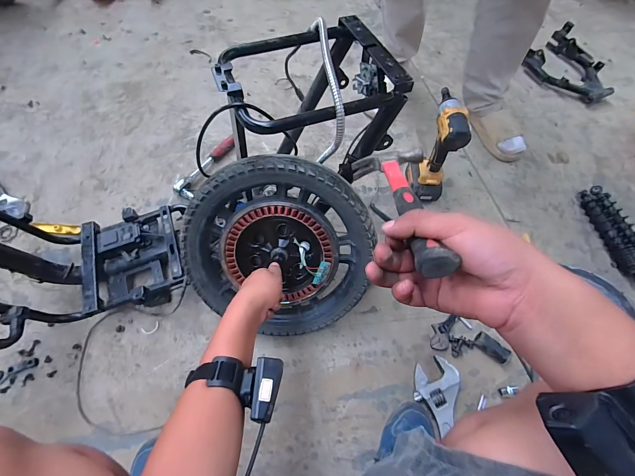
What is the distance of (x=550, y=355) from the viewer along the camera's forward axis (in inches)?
8.25

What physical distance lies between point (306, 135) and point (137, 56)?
2.317ft

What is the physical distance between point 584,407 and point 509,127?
3.282 feet

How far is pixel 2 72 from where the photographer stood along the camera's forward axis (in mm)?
1051

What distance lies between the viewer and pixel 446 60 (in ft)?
3.83

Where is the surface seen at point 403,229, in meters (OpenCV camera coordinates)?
(0.070, -0.007, 0.249)

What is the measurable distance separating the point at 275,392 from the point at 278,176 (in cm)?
33.2

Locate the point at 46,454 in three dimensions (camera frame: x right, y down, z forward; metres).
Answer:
(-0.236, 0.188, 0.269)

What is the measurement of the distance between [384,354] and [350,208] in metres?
0.35

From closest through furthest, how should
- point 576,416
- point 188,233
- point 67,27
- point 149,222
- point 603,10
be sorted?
point 576,416 < point 188,233 < point 149,222 < point 67,27 < point 603,10

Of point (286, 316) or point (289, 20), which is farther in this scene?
point (289, 20)

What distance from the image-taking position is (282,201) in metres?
0.56

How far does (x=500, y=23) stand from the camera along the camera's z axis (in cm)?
76.3

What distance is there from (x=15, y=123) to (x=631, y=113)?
193.4 centimetres

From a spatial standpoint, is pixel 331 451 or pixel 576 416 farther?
pixel 331 451

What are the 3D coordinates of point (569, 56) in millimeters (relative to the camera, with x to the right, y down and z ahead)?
(934, -671, 1145)

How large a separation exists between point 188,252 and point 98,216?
1.312 ft

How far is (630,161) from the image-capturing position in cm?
95.6

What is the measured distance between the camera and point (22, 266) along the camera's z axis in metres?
0.60

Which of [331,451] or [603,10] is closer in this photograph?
[331,451]

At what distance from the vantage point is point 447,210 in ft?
2.87

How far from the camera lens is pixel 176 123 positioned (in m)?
1.02

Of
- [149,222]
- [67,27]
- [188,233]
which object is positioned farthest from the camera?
[67,27]
